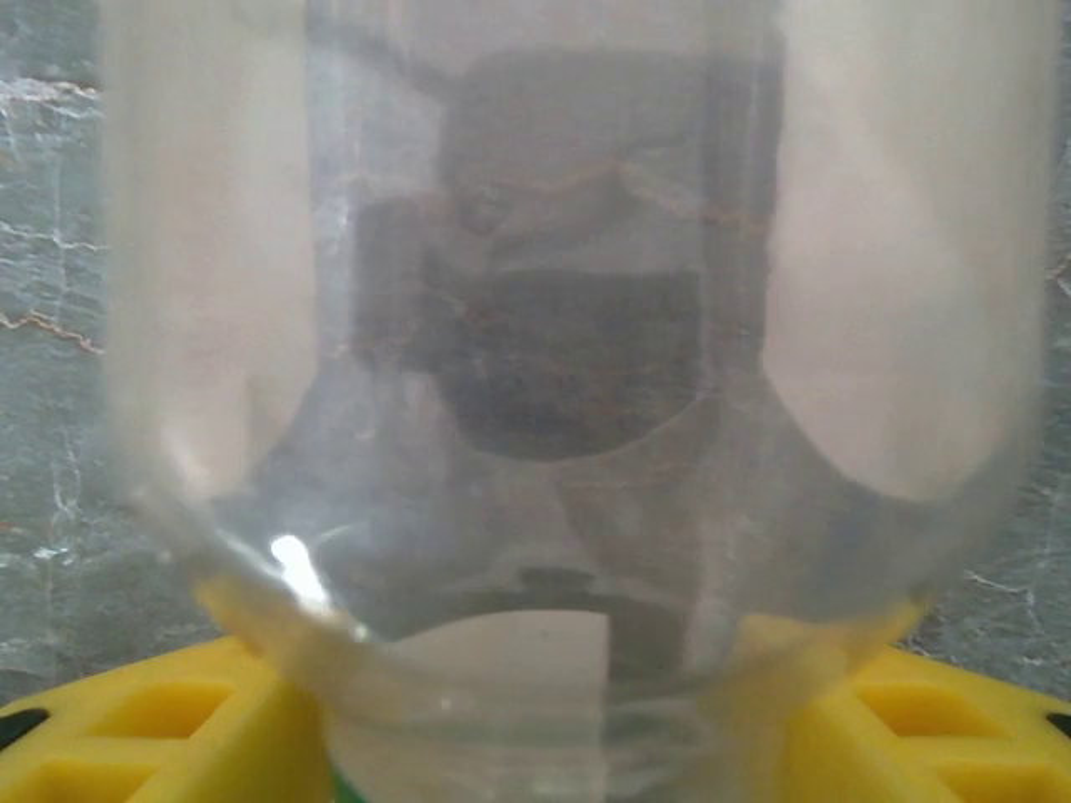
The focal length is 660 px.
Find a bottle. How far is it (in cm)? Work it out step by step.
Location: (574, 352)
Endpoints: (111, 401), (1036, 401)
Size in the image = 1036 − 111 = 925 px
True size ≈ 13.2 cm
Distance from the camera = focal length × true size ÷ size in the image = 660 × 13.2 ÷ 925 = 9.4 cm
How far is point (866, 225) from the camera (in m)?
0.091
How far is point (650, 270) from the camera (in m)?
0.090
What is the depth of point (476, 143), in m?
0.089
